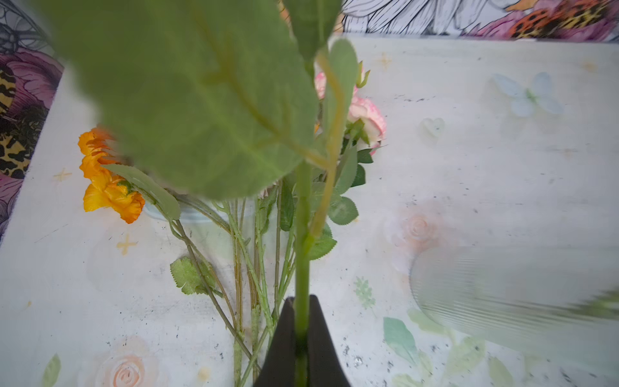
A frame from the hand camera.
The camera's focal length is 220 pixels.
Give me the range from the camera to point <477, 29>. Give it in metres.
around 0.417m

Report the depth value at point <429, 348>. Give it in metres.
around 0.254m

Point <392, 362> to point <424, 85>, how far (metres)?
around 0.381m

